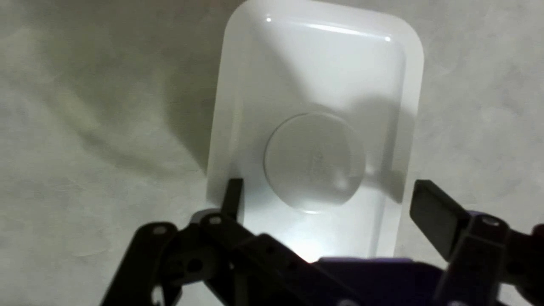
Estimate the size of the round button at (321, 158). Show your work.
Physical span ≈ 5.5 cm
Edge pixels: (266, 176), (362, 146)
Apparent span = sqrt((362 - 266)^2 + (176 - 146)^2) = 101 px
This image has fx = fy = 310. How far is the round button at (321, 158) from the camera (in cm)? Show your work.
Distance = focal length * physical span / apparent span = 310 * 5.5 / 101 = 16.9 cm
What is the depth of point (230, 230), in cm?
10.9
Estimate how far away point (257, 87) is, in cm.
17.1
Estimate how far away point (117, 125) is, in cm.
30.5
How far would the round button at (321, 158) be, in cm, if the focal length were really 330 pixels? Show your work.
Distance = focal length * physical span / apparent span = 330 * 5.5 / 101 = 18.0 cm
